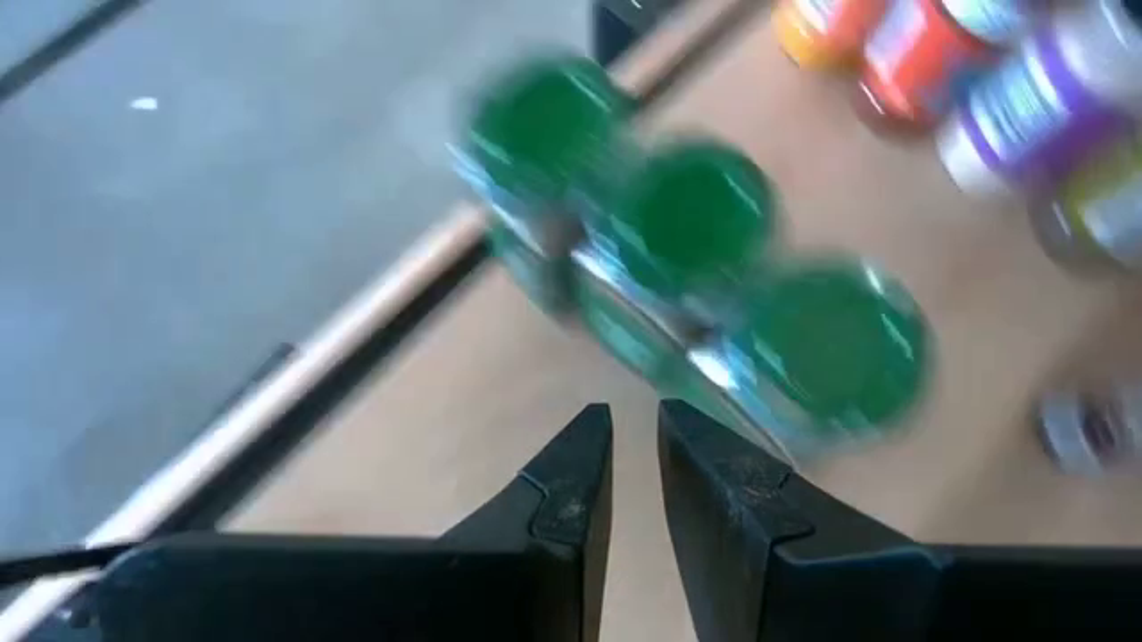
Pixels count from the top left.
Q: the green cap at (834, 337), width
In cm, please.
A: about 4.0 cm
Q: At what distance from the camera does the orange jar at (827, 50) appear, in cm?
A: about 25.8 cm
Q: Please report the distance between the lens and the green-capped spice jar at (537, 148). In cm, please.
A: about 14.6 cm
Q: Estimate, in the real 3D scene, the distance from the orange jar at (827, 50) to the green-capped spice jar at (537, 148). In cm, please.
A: about 18.5 cm
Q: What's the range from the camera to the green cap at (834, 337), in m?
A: about 0.130 m
